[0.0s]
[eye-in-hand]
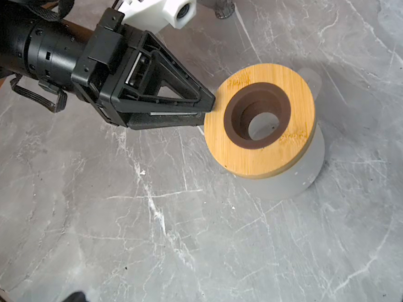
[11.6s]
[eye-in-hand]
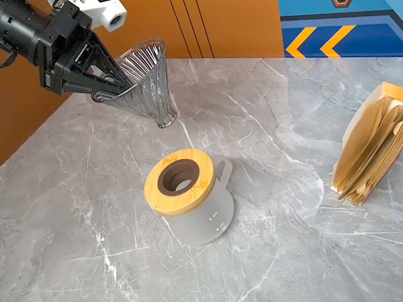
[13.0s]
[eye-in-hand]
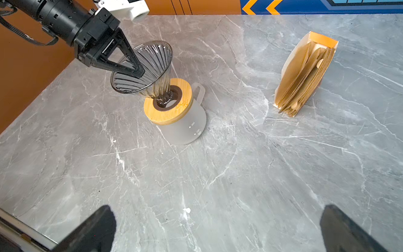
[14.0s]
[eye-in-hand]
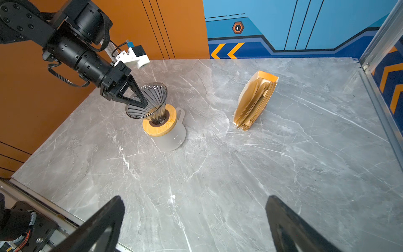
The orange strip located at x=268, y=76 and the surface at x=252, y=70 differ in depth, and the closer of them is the orange strip located at x=268, y=76.
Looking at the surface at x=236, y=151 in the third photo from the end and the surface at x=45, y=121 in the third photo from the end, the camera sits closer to the surface at x=236, y=151 in the third photo from the end.
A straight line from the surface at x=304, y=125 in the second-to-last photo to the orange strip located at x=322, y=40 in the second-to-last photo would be 15.9 cm long.
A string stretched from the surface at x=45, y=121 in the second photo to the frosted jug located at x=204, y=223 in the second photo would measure 62.4 cm.
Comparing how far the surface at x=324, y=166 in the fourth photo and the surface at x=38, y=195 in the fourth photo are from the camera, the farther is the surface at x=38, y=195 in the fourth photo.
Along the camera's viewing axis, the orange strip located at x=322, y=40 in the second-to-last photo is 35.0 cm out.
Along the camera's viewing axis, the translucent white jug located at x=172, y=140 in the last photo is 39.9 cm out.
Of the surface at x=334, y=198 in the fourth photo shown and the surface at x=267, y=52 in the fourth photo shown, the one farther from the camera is the surface at x=267, y=52 in the fourth photo shown.
